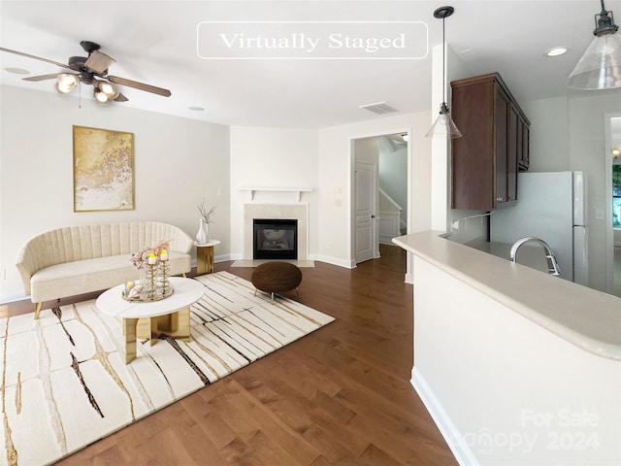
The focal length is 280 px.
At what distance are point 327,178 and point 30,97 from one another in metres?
4.47

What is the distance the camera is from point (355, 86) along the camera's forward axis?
336cm

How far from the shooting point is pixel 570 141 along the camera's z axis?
3.84 m

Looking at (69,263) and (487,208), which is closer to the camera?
(487,208)

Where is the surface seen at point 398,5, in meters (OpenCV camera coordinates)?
(0.59, -1.53, 1.89)

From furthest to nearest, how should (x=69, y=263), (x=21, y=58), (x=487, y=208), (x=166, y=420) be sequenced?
(x=69, y=263), (x=21, y=58), (x=487, y=208), (x=166, y=420)

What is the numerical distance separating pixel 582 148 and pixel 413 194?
218 cm

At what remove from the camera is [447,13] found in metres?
1.95

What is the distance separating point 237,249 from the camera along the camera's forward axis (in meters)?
5.82

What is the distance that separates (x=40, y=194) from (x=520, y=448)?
5248 mm

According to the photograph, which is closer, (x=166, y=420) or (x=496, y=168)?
(x=166, y=420)

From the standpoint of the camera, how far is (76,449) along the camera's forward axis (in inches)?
59.6

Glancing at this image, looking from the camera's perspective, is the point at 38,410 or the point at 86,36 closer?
the point at 38,410

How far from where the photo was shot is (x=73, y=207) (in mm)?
3975

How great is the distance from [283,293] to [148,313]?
1932 mm

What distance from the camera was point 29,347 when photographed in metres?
2.50

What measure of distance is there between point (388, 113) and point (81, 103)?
4.46m

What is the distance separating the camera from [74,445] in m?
1.54

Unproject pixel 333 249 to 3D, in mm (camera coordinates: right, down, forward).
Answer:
(456, 340, 5637)

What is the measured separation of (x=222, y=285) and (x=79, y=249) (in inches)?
77.8

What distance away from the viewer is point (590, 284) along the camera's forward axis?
11.9ft

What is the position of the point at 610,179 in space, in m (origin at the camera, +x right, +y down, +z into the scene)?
(3.88, -0.70, 3.63)

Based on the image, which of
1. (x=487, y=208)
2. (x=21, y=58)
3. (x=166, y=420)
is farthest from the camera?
(x=21, y=58)
